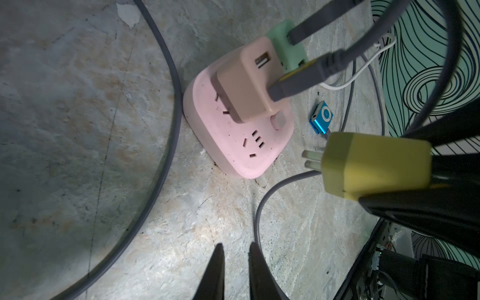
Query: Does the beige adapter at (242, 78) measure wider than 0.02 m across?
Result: Yep
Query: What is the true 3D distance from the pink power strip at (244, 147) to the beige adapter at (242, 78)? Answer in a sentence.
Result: The 3D distance between the pink power strip at (244, 147) and the beige adapter at (242, 78) comes to 0.058 m.
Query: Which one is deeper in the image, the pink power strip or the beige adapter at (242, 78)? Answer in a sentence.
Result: Between the beige adapter at (242, 78) and the pink power strip, the greater distance from the camera belongs to the pink power strip.
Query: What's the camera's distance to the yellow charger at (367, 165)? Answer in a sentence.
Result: The range from the camera to the yellow charger at (367, 165) is 0.085 m.
